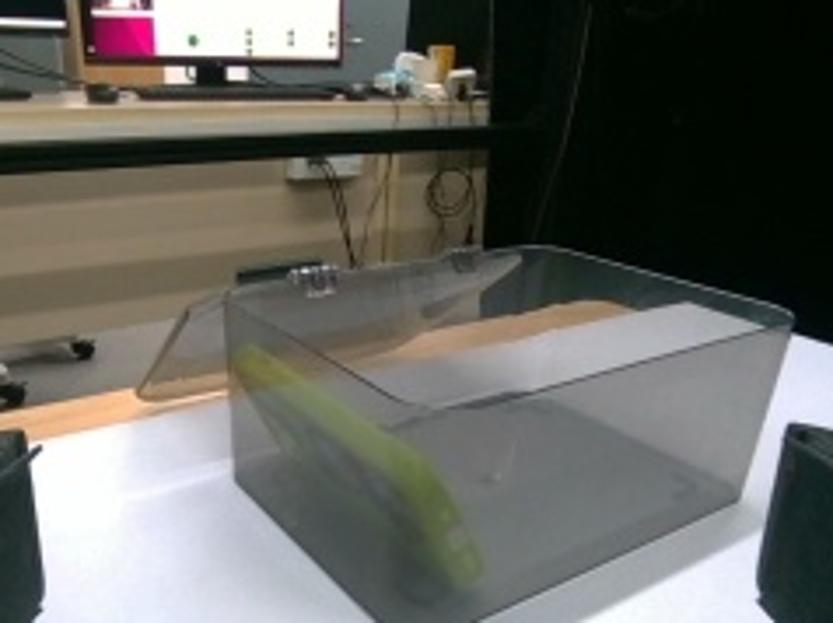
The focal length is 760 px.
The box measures 9.9 inches across.
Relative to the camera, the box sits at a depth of 10.5 inches.
